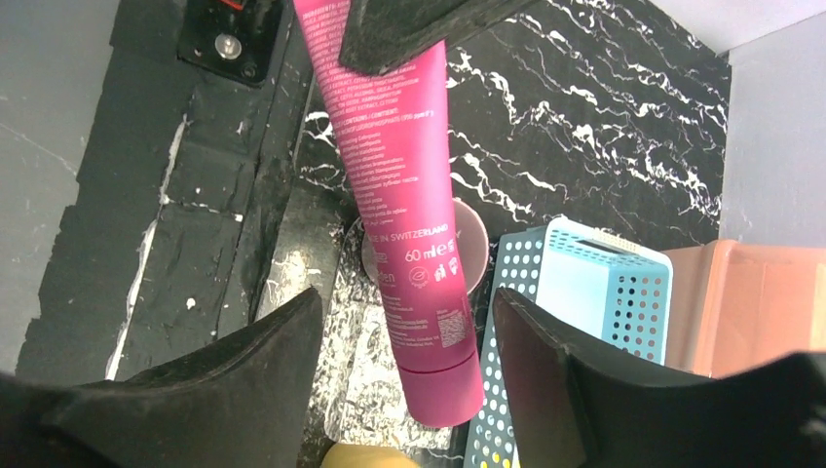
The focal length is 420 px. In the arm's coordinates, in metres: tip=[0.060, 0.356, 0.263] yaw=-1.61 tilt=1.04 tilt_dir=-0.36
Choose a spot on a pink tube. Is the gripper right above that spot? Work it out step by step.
Pink tube: at (388, 109)
Spot straight below the gripper: (391, 288)
Offset right in the image ≈ -0.014 m
Offset up in the image ≈ 0.052 m
Image right, in the arm's axes = (cos(yaw), sin(yaw)) = (cos(-1.61), sin(-1.61)) = (-0.039, -0.999)
Image up, in the arm's axes = (-sin(yaw), cos(yaw)) = (0.999, -0.039)
Move = offset right × image right + offset up × image up = -0.014 × (-0.039, -0.999) + 0.052 × (0.999, -0.039) = (0.052, 0.012) m
Target = tip + move = (0.060, 0.356) + (0.052, 0.012) = (0.112, 0.368) m
Length of the move = √(0.052² + 0.012²) = 0.053 m
Lined up (within 0.02 m)? 0.053 ≥ 0.02, so no
